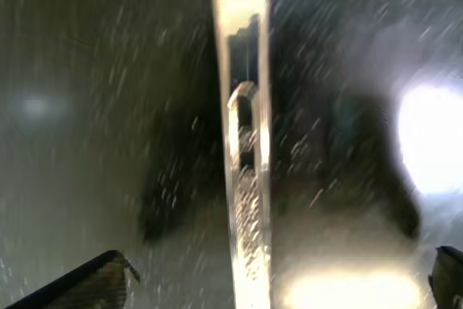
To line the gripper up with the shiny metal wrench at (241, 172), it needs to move 1.0 centimeters to the left.
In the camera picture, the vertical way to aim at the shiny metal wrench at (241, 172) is up.
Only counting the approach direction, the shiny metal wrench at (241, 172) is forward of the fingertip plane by 1.2 centimeters.
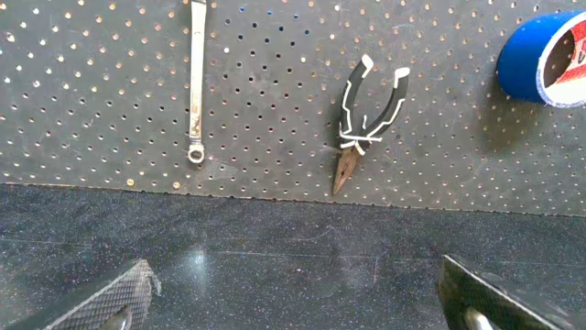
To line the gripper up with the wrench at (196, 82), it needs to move 10.6 centimeters to the left.
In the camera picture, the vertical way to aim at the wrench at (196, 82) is up.
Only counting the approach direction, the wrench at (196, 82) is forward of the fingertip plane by 22.7 centimeters.
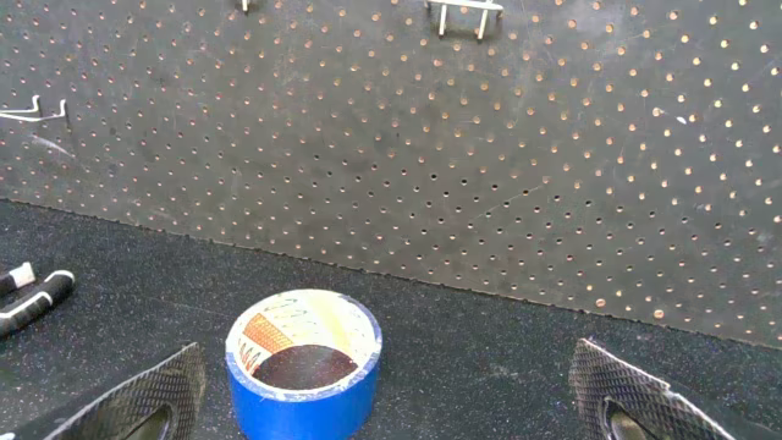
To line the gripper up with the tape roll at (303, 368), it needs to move 6.1 centimeters to the left.
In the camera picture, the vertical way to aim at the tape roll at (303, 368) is down.
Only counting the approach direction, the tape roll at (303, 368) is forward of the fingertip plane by 12.2 centimeters.
